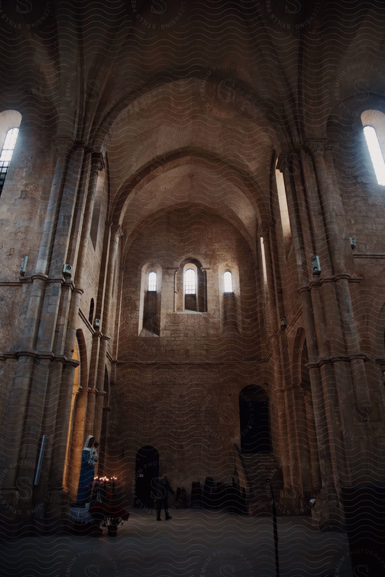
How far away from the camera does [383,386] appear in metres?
8.81

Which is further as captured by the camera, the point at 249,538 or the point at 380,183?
the point at 380,183

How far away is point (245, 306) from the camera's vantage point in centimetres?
1733

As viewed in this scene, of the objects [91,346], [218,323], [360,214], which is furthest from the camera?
[218,323]

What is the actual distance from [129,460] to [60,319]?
7.77 metres

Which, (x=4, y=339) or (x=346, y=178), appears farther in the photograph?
(x=346, y=178)

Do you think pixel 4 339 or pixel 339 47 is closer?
pixel 4 339

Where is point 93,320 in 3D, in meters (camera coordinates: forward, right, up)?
(13.59, -3.21, -1.02)

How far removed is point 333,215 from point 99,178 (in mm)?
7626

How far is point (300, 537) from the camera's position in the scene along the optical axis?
7.23m

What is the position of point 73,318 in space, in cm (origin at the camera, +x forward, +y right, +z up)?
(980, -278, -69)

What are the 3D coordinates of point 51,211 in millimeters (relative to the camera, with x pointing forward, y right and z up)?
(10352, -3470, 1891)

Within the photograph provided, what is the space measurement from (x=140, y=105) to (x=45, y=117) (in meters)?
3.07

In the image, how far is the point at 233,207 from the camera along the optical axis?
706 inches

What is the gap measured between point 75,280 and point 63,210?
1.75 metres

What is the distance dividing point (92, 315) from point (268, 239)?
6602 millimetres

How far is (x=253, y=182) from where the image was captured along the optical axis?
1570cm

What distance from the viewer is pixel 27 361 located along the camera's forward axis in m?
8.70

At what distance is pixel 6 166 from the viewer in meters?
12.0

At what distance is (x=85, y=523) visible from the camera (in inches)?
296

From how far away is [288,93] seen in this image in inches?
468

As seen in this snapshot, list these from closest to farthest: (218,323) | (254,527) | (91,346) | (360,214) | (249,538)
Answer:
(249,538)
(254,527)
(360,214)
(91,346)
(218,323)

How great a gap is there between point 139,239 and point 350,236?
405 inches
